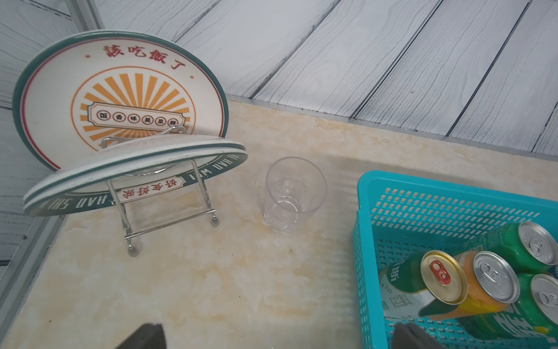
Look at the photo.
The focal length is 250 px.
**Question:** Quick one: the spot at [116, 117] or the spot at [431, 225], which is farther out from the camera?
**Answer:** spot at [431, 225]

**Question:** Quick one: depth of the spot at [462, 107]? Use meters.
**Answer:** 0.53

**Question:** I'd like the distance from the camera to the spot at [216, 196]. Use meters.
**Answer:** 0.39

**Question:** Find the depth of the spot at [366, 64]. Use meters.
**Answer:** 0.47

**Question:** Taking depth into account, what's the distance between the spot at [216, 196] and the spot at [454, 112]? Use meters.
**Answer:** 0.52

**Question:** Where along the depth axis is the spot at [454, 112], counting from the camera? Use meters.
**Answer:** 0.54

